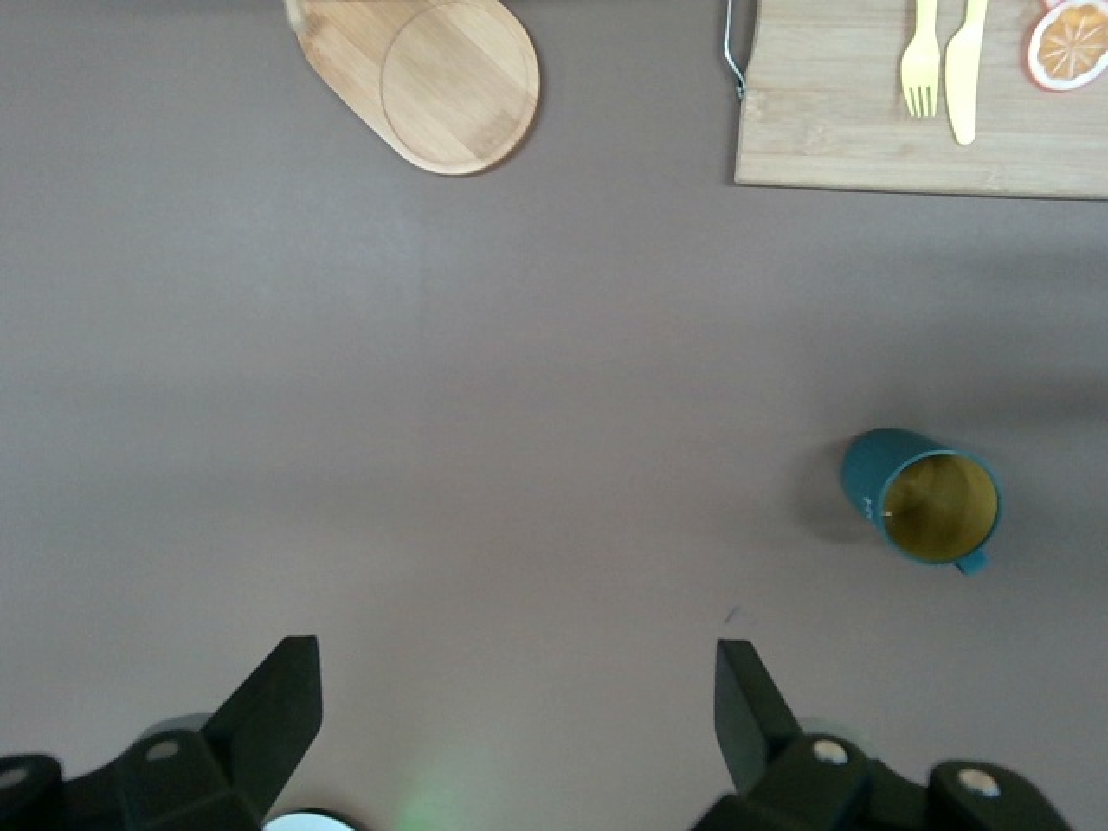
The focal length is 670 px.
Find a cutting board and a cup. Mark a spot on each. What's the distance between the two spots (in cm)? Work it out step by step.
Cutting board: at (440, 73), depth ≈ 52.5 cm
Cup: at (928, 494), depth ≈ 53.0 cm
Offset in the image plane ≈ 51.0 cm
Depth offset = 53.0 - 52.5 = 0.5 cm
Total distance = sqrt(offset in the image plane^2 + depth offset^2) = sqrt(51.0^2 + 0.5^2) = 51.0 cm
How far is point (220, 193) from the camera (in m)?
0.570
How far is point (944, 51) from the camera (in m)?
0.478
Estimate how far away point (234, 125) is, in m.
0.559
